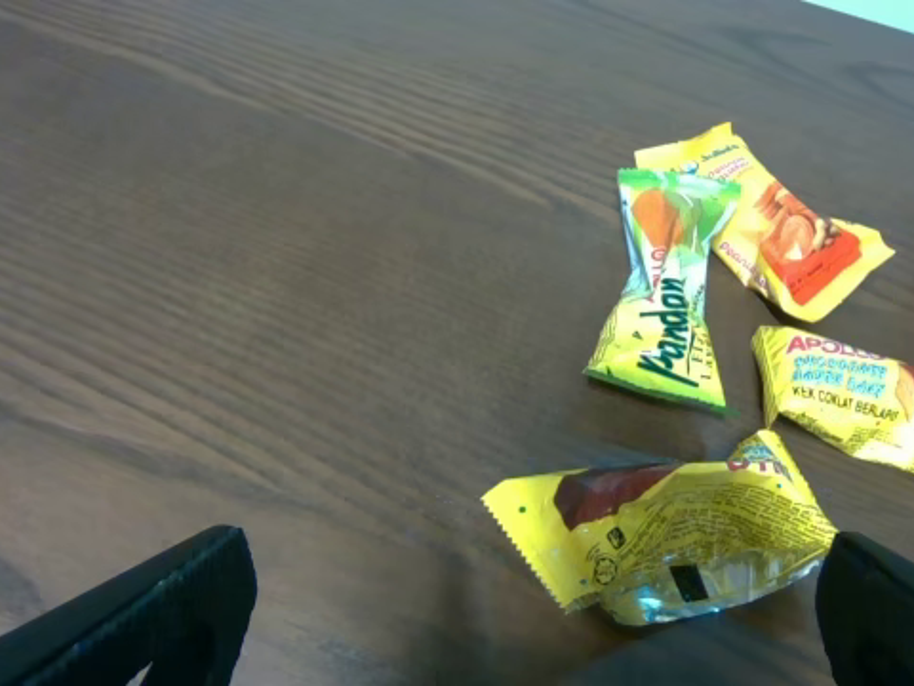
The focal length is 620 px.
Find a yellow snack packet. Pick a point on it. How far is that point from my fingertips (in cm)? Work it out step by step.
Where the fingertips would meet: pixel (525, 562), depth ~ 9.5 cm
Yellow snack packet: pixel (665, 542), depth ~ 18.1 cm
Forward = object depth - fingertip depth = 18.1 - 9.5 = 8.6 cm
Right of the fingertips ~ 4.0 cm
Down from the fingertips ~ 2.5 cm
Straight-line distance = sqrt(forward**2 + right**2 + down**2) = sqrt(8.6**2 + 4.0**2 + 2.5**2) = 9.8 cm
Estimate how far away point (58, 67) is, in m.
0.330
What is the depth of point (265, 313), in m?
0.251
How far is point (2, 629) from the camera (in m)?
0.175
